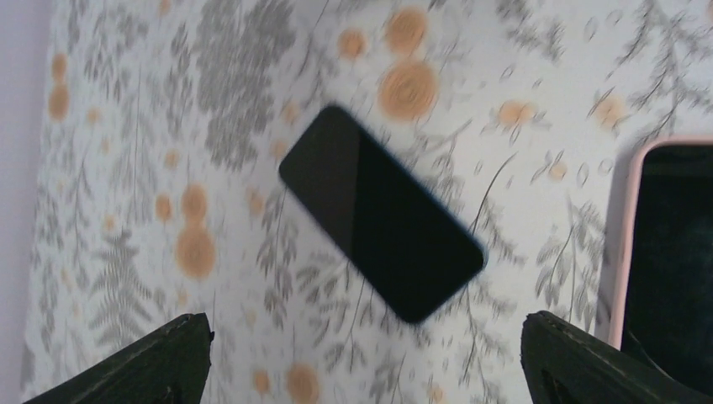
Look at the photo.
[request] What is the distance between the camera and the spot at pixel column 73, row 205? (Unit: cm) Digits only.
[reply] 39
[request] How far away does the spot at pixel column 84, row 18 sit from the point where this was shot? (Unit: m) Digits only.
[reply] 0.39
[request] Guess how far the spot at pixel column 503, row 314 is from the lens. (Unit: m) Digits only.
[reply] 0.21
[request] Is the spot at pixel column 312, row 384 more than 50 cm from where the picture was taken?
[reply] No.
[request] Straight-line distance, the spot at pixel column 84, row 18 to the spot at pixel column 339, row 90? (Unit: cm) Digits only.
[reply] 33
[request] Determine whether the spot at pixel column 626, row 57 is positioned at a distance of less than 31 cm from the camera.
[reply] Yes.
